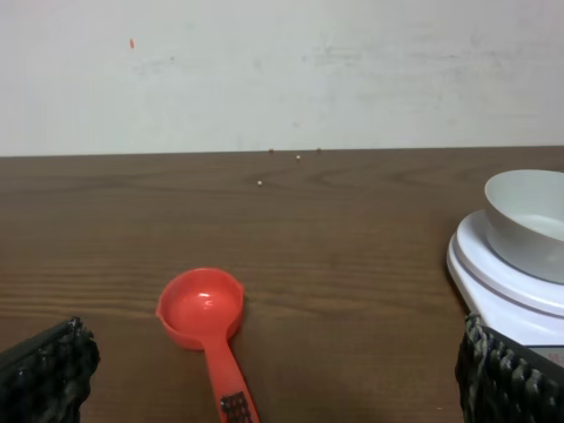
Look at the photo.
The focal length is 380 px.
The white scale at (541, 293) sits two hundred eighty-three millimetres from the camera.
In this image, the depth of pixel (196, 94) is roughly five hundred sixty-seven millimetres.
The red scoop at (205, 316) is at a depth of two hundred ninety-nine millimetres.
